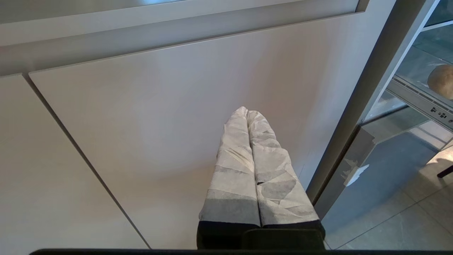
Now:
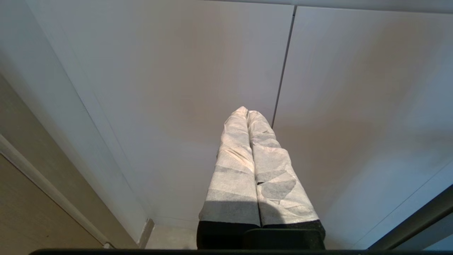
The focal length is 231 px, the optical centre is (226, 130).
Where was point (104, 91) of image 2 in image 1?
out of view
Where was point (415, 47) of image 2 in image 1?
[305, 54]
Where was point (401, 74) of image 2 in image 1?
[300, 82]
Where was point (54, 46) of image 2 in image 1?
out of view
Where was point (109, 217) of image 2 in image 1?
out of view
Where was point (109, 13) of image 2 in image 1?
out of view
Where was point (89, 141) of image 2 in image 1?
out of view
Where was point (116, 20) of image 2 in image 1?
out of view
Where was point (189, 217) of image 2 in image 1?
out of view
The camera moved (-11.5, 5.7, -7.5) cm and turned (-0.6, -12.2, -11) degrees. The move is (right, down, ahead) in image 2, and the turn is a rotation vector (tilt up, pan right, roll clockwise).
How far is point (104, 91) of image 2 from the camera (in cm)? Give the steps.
Same point in image 1: out of view, so can't triangulate
Estimated depth ~ 58.5 cm
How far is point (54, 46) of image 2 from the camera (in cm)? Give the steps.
Same point in image 1: out of view, so can't triangulate
Estimated depth ~ 51.0 cm
